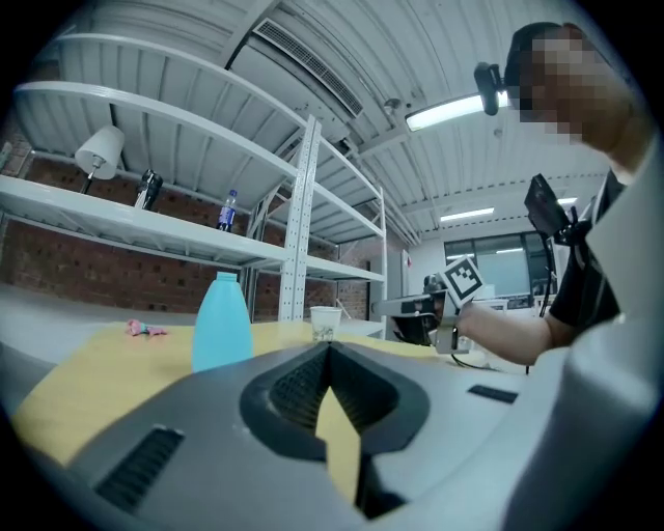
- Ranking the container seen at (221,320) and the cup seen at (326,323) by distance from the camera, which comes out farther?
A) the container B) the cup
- B
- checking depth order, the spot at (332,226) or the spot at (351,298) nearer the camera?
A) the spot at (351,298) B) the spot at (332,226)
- B
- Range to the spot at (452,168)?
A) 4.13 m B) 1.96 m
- B
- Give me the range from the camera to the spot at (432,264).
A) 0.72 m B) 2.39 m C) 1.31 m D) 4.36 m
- D
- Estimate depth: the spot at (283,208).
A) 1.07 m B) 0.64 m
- A
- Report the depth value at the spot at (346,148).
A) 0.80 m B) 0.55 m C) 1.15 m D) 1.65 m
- D
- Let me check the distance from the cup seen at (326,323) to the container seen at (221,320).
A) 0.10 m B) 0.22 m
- B
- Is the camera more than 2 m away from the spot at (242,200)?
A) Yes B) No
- B
